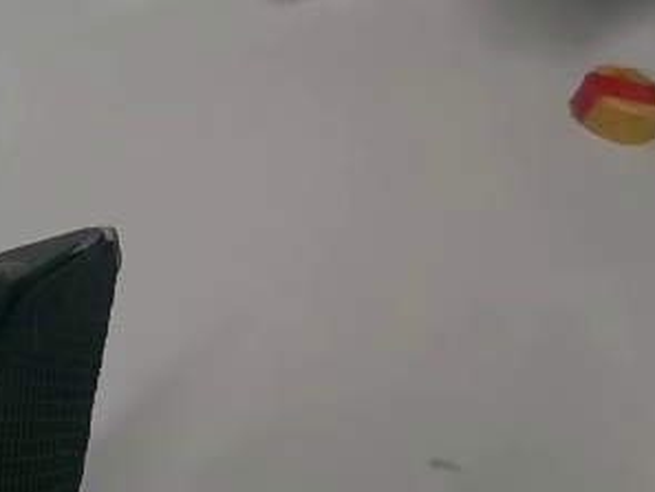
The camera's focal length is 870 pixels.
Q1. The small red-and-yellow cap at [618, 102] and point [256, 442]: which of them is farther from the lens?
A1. The small red-and-yellow cap at [618, 102].

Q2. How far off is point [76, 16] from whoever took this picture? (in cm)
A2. Approx. 30.0 cm.

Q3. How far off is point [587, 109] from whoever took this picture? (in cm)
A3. Approx. 28.9 cm.

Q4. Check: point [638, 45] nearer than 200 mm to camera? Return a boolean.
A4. False

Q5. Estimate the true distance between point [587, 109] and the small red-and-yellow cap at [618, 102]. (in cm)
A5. Approx. 1.0 cm.

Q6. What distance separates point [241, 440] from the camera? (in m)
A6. Approx. 0.181 m.

